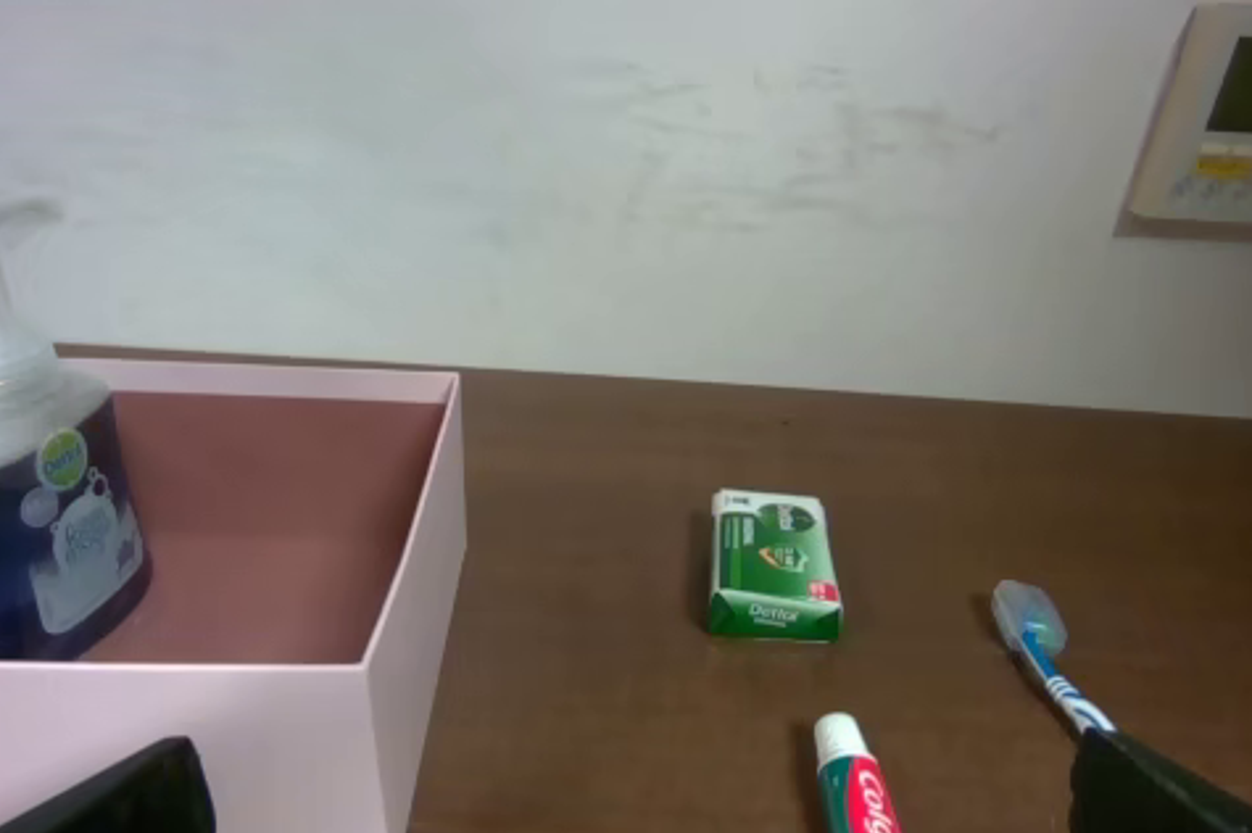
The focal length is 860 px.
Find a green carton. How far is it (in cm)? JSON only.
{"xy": [776, 602], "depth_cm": 36.5}
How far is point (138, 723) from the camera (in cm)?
21.7
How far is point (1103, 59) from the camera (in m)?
0.53
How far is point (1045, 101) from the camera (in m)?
0.54
